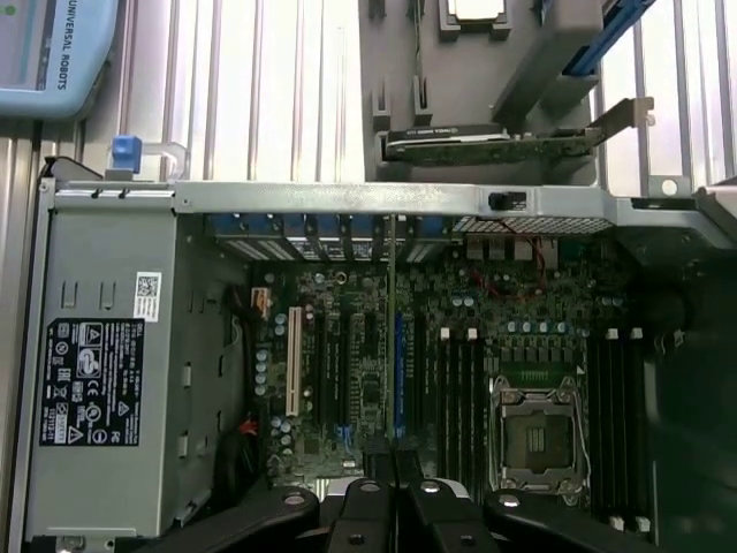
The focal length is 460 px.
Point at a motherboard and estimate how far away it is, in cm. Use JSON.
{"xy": [454, 354], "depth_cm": 37.2}
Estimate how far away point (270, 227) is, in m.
0.273
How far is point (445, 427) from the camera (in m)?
0.367
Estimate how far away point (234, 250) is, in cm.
32.0
